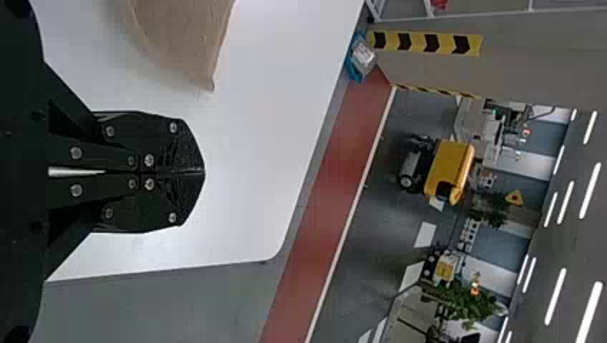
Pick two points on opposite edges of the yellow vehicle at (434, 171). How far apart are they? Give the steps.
Physical size ≈ 69.5 cm
Edges: (428, 194), (444, 141)
Size in pixels = √((444 − 428)² + (194 − 141)²) = 55 px
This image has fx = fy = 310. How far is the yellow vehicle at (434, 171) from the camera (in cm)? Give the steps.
Distance = focal length × physical size / size in pixels = 310 × 69.5 / 55 = 391.7 cm
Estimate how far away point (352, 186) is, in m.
3.000
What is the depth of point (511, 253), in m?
12.658
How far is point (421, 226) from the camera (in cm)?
622.4
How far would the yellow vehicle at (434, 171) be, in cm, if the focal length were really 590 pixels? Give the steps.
Distance = focal length × physical size / size in pixels = 590 × 69.5 / 55 = 745.5 cm
